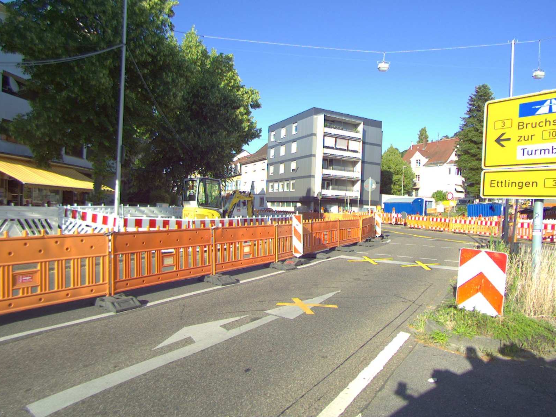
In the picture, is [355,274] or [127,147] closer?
[355,274]

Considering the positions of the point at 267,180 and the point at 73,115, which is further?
the point at 267,180

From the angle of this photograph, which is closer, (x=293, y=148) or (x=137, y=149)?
(x=137, y=149)

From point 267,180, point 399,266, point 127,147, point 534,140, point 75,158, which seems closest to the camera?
point 534,140

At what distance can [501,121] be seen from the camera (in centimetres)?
627

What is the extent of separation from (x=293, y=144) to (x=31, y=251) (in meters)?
47.9

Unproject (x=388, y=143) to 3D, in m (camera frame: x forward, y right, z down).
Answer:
(70.57, 22.51, -12.72)

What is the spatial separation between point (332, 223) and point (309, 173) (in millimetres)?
35287

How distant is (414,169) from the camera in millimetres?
71109

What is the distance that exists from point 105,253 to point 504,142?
6.88 meters

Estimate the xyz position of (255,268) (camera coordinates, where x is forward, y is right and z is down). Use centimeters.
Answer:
(804, -53, 135)

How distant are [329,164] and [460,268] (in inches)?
1777

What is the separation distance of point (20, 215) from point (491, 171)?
36.7ft

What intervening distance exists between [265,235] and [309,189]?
128 feet

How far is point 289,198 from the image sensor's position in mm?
52358

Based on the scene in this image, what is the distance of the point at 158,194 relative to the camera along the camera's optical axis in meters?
30.2

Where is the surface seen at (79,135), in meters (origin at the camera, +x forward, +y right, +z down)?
(12.10, -7.11, -2.52)

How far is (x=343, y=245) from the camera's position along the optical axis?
1209 cm

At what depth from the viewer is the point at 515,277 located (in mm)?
4106

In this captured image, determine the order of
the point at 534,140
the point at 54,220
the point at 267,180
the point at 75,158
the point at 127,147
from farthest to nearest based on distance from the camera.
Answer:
the point at 267,180, the point at 75,158, the point at 127,147, the point at 54,220, the point at 534,140

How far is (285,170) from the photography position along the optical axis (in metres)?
52.8

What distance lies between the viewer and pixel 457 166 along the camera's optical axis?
6736 cm

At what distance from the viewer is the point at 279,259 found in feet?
29.5
